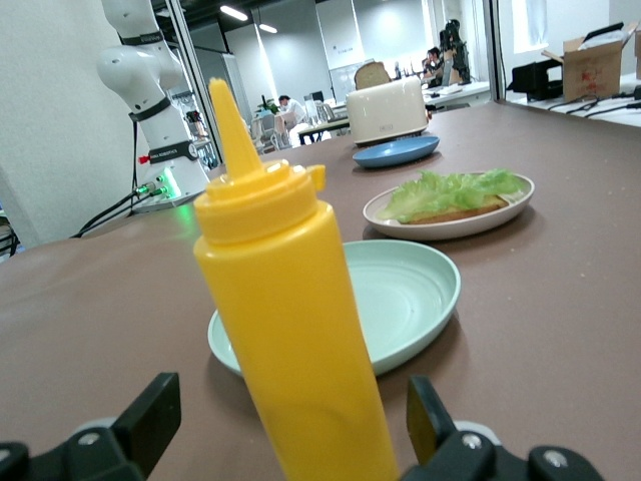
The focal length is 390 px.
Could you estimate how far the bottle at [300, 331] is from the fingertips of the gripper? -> approximately 2.4 in
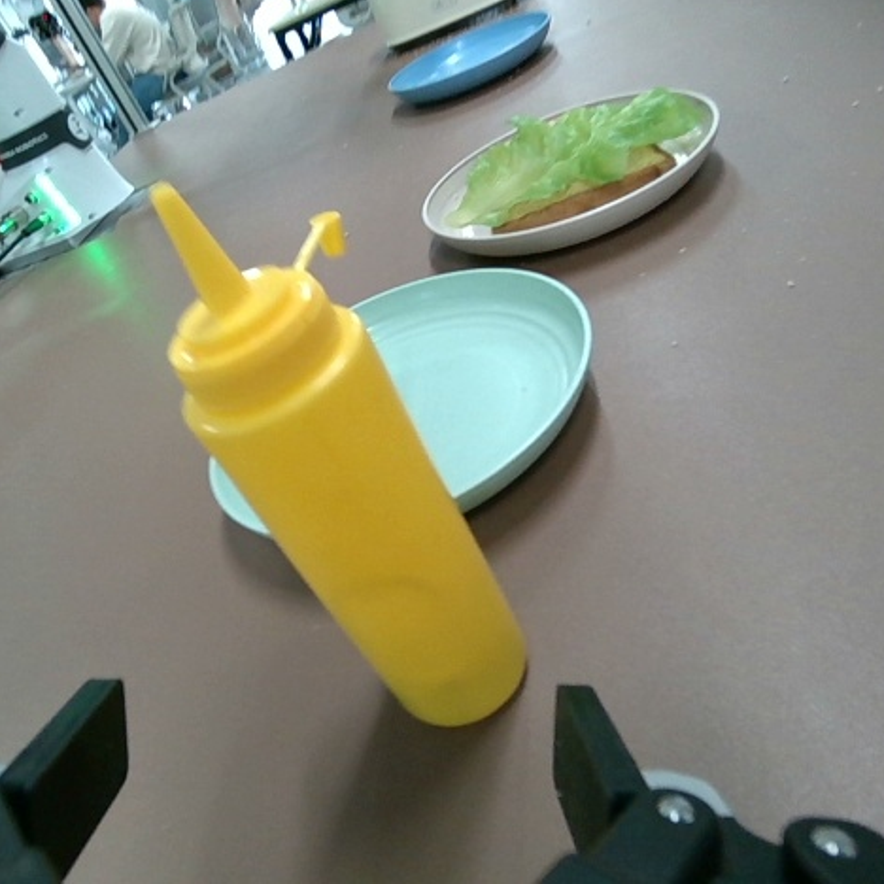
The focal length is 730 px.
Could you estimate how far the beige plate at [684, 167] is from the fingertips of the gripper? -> approximately 14.5 in
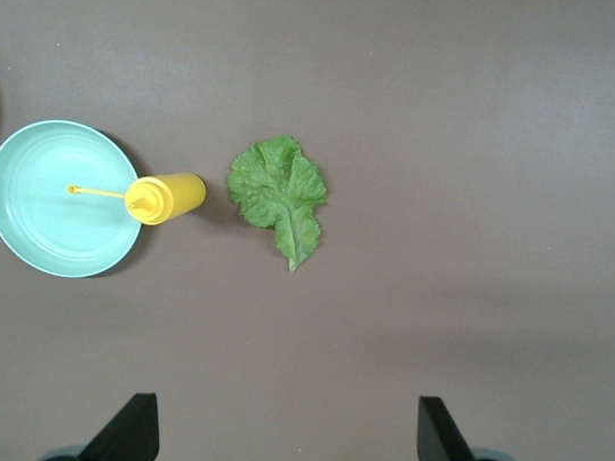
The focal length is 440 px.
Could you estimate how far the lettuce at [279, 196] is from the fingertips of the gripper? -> approximately 16.4 in
